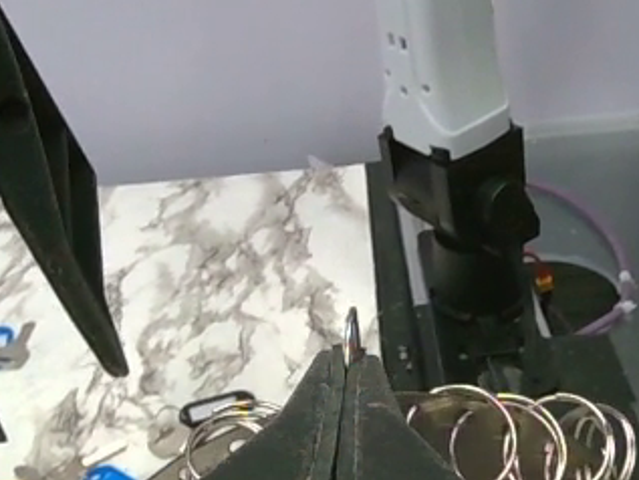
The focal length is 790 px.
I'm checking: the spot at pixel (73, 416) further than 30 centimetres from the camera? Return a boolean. True
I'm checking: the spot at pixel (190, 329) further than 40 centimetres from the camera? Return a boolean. True
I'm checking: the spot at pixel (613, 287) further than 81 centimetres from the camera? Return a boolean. False
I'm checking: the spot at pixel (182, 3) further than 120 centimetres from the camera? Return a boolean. False
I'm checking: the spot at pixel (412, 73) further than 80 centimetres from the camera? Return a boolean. False
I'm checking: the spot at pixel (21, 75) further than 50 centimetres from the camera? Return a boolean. False
